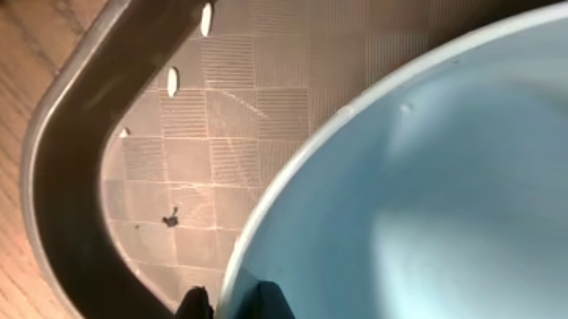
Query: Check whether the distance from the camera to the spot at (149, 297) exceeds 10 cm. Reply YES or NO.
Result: YES
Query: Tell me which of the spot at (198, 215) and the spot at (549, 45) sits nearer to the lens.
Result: The spot at (549, 45)
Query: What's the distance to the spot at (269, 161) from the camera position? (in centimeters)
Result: Approximately 12.7 cm
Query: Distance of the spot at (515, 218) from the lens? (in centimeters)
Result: Approximately 12.1 cm
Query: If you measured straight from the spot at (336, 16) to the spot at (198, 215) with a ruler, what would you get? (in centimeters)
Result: Approximately 6.2 cm
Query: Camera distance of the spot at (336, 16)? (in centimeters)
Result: Approximately 11.3 cm
